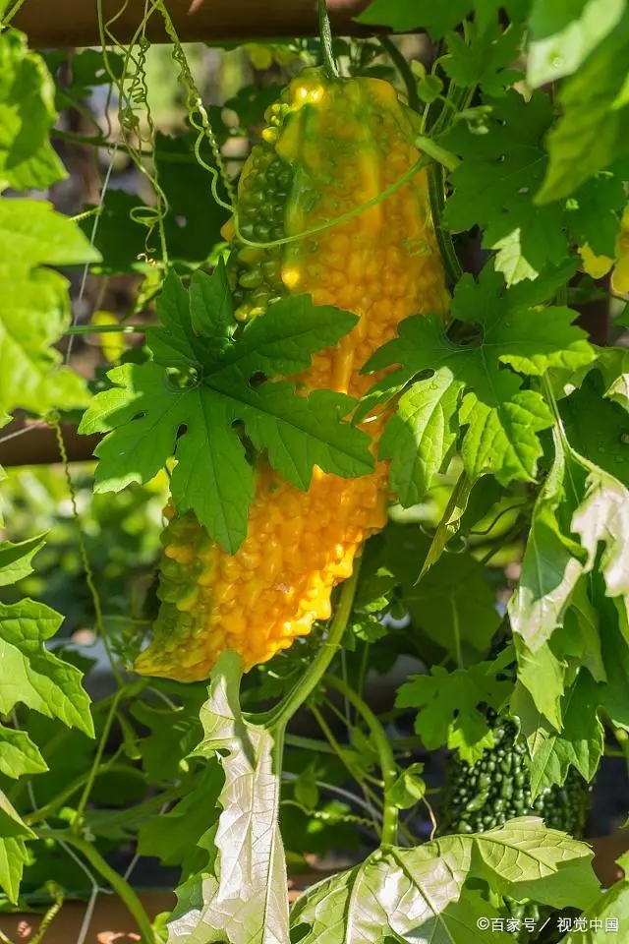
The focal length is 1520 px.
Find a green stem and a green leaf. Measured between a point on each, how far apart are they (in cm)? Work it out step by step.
Green stem: at (316, 663), depth ≈ 53.7 cm
Green leaf: at (223, 403), depth ≈ 48.6 cm
Offset across the image ≈ 9.4 cm
Depth offset = 53.7 - 48.6 = 5.1 cm
Total distance = √(offset across the image² + depth offset²) = √(9.4² + 5.1²) = 10.7 cm
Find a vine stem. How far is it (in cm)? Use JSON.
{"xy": [83, 546], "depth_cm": 59.4}
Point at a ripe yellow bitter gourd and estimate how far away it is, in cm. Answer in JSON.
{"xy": [337, 271], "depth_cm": 49.3}
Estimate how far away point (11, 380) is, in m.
0.386
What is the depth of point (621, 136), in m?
0.379
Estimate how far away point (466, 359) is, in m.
0.469
